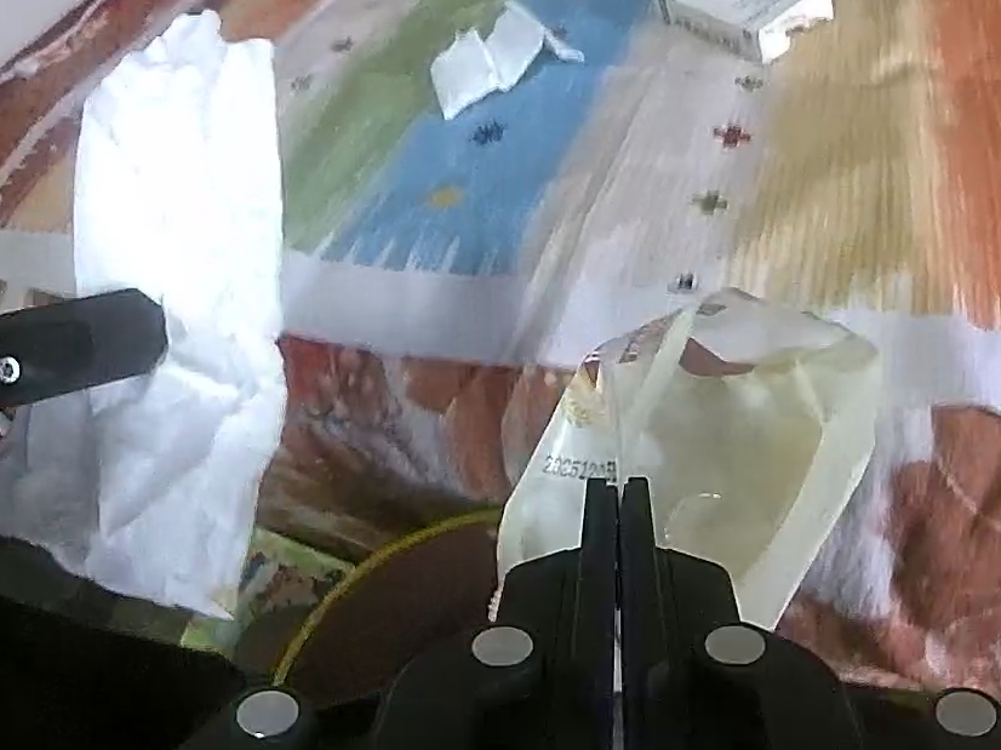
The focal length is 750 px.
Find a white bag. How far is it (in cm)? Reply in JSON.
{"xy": [741, 404], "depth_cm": 14.2}
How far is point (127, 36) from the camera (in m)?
0.736
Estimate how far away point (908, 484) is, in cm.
26.9
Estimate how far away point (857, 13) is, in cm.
45.1
